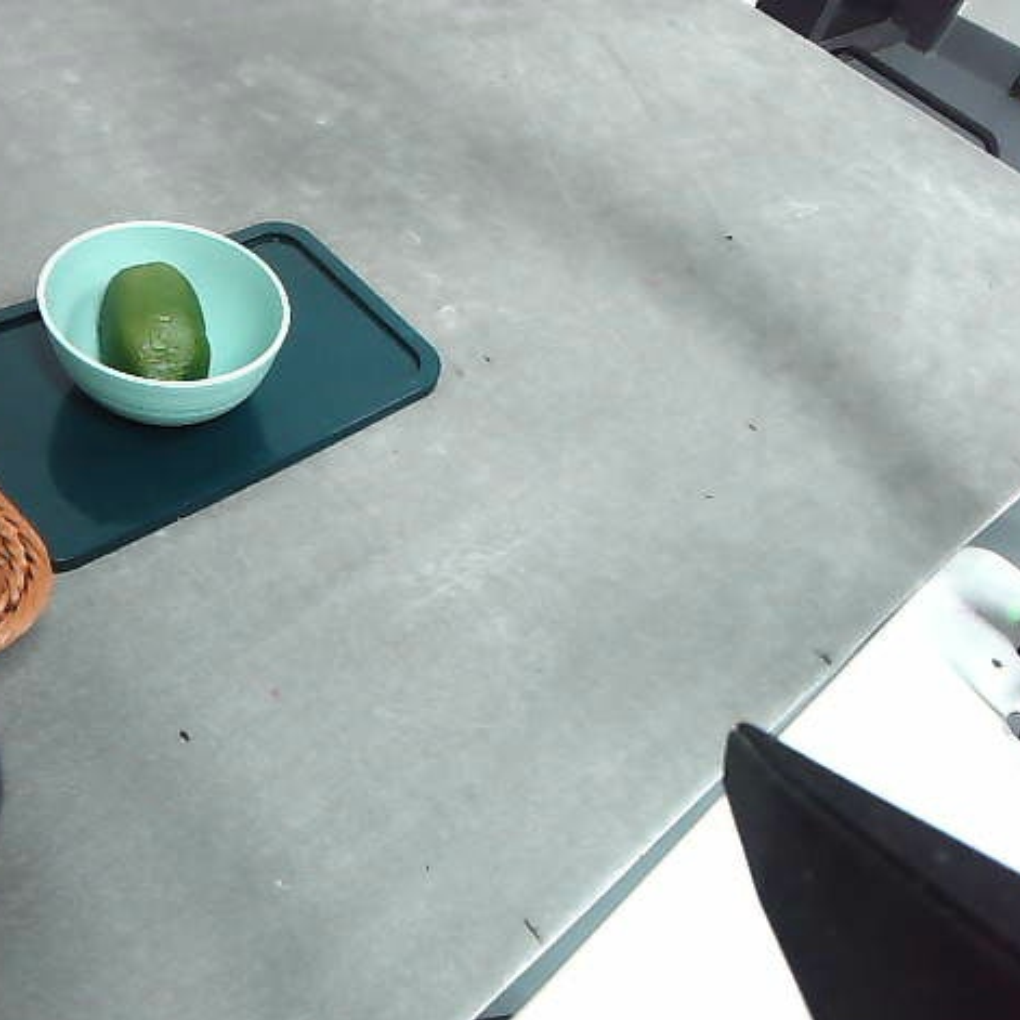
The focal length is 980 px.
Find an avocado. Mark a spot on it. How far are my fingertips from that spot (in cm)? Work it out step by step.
Where the fingertips would meet: pixel (375, 757), depth: about 12.3 cm
Avocado: pixel (150, 325), depth: about 48.0 cm
Forward = object depth - fingertip depth = 48.0 - 12.3 = 35.7 cm
Right of the fingertips: about -10.7 cm
Down from the fingertips: about -12.5 cm
Total distance = sqrt(forward^2 + right^2 + down^2) = sqrt(35.7^2 + (-10.7)^2 + (-12.5)^2) = 39.3 cm
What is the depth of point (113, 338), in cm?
48.4
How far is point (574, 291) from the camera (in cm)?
64.9
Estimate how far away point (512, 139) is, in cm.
75.0
